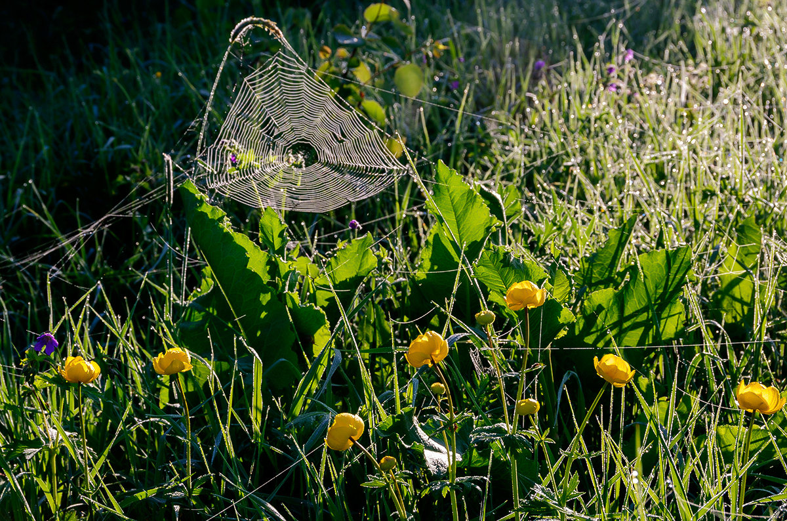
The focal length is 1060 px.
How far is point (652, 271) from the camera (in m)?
1.242
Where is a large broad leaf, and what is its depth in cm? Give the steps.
Position in the image: (235, 292)
Endpoints: (188, 182), (276, 386)
Size in pixels = √((276 - 188)² + (386 - 182)²) = 222 px
Real size ≈ 26.6 cm
Depth = focal length × real size / size in pixels = 1060 × 26.6 / 222 = 127.0 cm
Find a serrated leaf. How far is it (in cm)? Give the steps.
Position in the image: (638, 304)
Endpoints: (585, 344), (690, 264)
Size in pixels = √((690 - 585)² + (344 - 264)²) = 132 px
Real size ≈ 15.6 cm
Depth = focal length × real size / size in pixels = 1060 × 15.6 / 132 = 125.3 cm
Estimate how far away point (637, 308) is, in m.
1.251
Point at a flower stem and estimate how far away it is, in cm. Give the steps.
Position in the image: (186, 431)
Endpoints: (178, 373), (189, 499)
Size in pixels = √((189 - 178)² + (499 - 373)²) = 126 px
Real size ≈ 12.7 cm
Depth = focal length × real size / size in pixels = 1060 × 12.7 / 126 = 106.8 cm
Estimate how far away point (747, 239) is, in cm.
139.7
